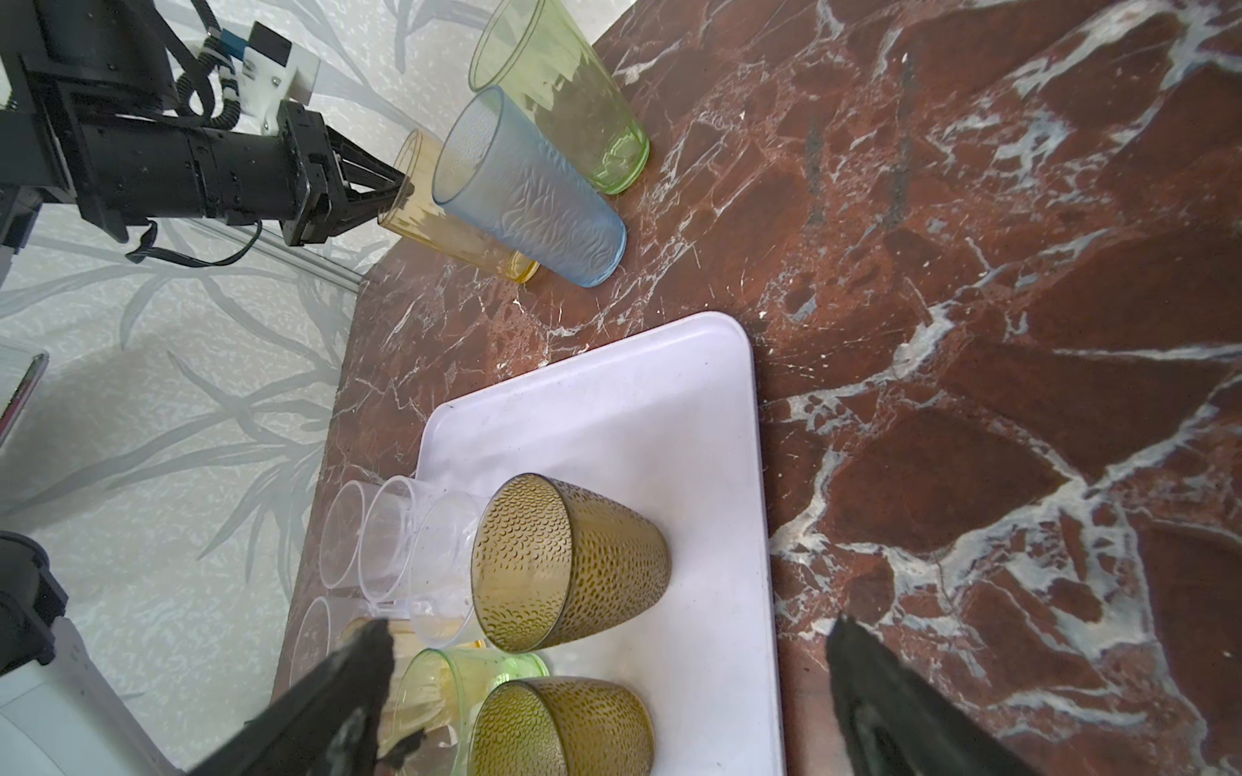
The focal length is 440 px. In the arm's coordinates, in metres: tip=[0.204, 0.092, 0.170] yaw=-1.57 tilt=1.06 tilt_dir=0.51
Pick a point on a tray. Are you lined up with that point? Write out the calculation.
Tray: at (636, 421)
Spot straight below the gripper: (827, 609)
Gap right in the image ≈ -0.107 m
Gap up in the image ≈ 0.112 m
Image right, in the arm's axes = (cos(yaw), sin(yaw)) = (cos(-1.57), sin(-1.57)) = (0.001, -1.000)
Image up, in the arm's axes = (-sin(yaw), cos(yaw)) = (1.000, 0.001)
Move = gap right × image right + gap up × image up = -0.107 × (0.001, -1.000) + 0.112 × (1.000, 0.001) = (0.112, 0.107) m
Goal = tip + move = (0.204, 0.092) + (0.112, 0.107) = (0.316, 0.199) m
Length of the move = √(0.112² + 0.107²) = 0.155 m
Lined up (within 0.02 m)? 0.155 ≥ 0.02, so no
